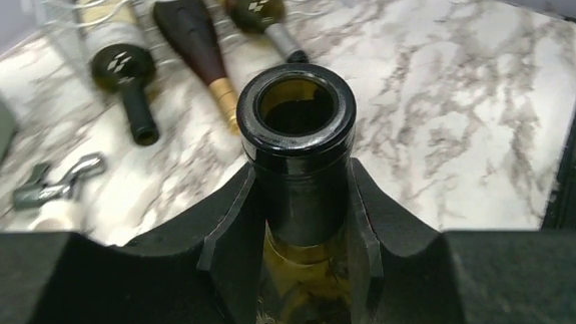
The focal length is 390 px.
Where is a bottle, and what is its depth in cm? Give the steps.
Pixel: (121, 61)
Opposite edges: (90, 71), (146, 49)
Apparent size = sqrt((146 - 90)^2 + (71 - 49)^2) = 60 px
Physical size: about 6.4 cm
Depth = focal length * physical size / apparent size = 390 * 6.4 / 60 = 41.6 cm
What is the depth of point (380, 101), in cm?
47.6
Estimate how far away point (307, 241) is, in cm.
13.3
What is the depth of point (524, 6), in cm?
58.4
